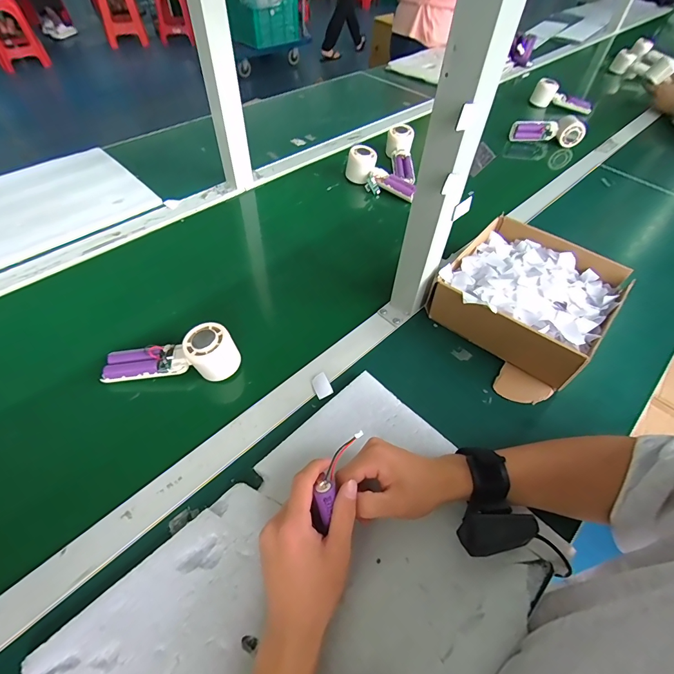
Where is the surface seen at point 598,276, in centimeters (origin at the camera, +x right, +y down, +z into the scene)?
(38.2, -8.8, 53.5)

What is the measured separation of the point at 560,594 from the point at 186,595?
0.33 meters

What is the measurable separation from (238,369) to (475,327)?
321mm

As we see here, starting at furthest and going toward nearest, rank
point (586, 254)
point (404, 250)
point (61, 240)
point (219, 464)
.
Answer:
1. point (61, 240)
2. point (586, 254)
3. point (404, 250)
4. point (219, 464)

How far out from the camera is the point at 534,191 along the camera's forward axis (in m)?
1.06

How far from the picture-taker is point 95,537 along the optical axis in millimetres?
355

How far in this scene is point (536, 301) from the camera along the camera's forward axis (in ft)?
1.54

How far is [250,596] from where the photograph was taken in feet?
1.07

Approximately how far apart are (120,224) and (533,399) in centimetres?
71.7

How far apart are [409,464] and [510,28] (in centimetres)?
38.4

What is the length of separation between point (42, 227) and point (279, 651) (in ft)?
2.37

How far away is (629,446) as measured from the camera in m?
0.36

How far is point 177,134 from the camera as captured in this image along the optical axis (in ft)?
2.60

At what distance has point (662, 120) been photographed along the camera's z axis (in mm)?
1044

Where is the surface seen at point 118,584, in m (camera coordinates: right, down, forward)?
(-0.191, 0.217, 0.321)

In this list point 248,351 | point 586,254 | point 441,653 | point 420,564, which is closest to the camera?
point 441,653

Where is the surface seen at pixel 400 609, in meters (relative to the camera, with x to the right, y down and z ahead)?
(0.056, 0.241, 0.325)

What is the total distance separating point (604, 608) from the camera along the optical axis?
243 millimetres

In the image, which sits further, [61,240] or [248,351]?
[248,351]

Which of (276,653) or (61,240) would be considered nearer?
(276,653)

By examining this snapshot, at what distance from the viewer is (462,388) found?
47.2 cm

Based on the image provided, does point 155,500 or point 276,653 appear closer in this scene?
point 276,653

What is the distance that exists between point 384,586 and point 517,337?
31.6 centimetres
